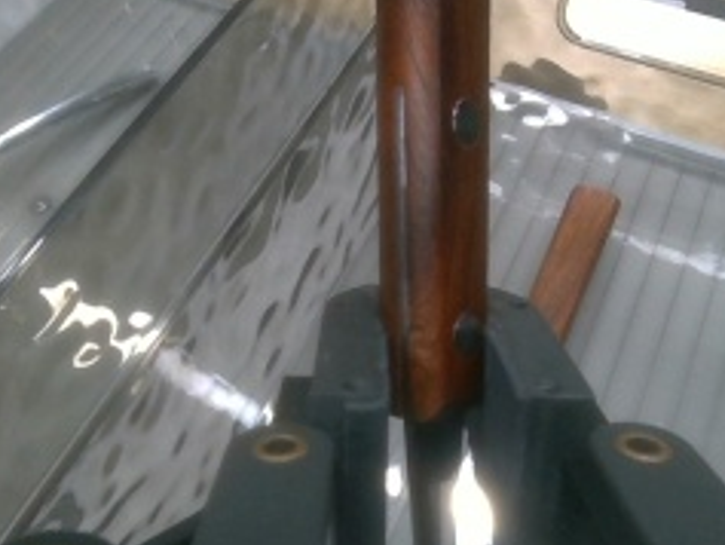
camera range to the spot at pixel (322, 274) (cm) ... 19.6
the spot at pixel (13, 22) distance from viewpoint (cm) ... 29.0
more remote of the spot at pixel (549, 4) and the spot at pixel (197, 10) ... spot at pixel (197, 10)
range the spot at pixel (243, 19) to the spot at pixel (322, 274) (cm) ... 7.3
the spot at pixel (243, 19) camera distance (cm) ... 18.2
the spot at pixel (509, 84) z-depth (cm) ... 25.9
distance camera to the spot at pixel (136, 84) (cm) ... 27.0
